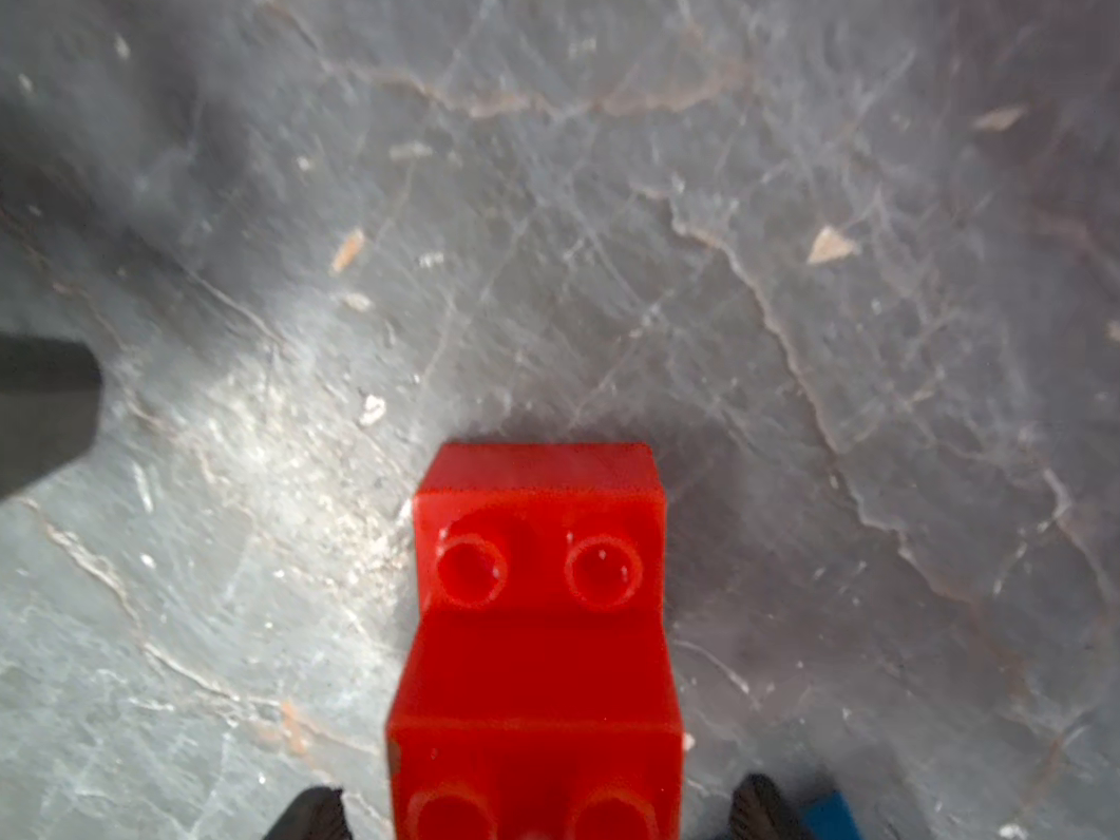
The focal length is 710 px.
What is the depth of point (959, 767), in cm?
11.7
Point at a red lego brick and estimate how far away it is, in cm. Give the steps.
Pixel: (534, 713)
Endpoints: (389, 718), (679, 716)
Size in the image = sqrt((679 - 389)^2 + (718 - 716)^2) = 290 px
True size ≈ 3.4 cm
Distance from the camera = focal length * true size / size in the image = 710 * 3.4 / 290 = 8.3 cm
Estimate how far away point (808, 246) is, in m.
0.096
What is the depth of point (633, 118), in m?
0.093
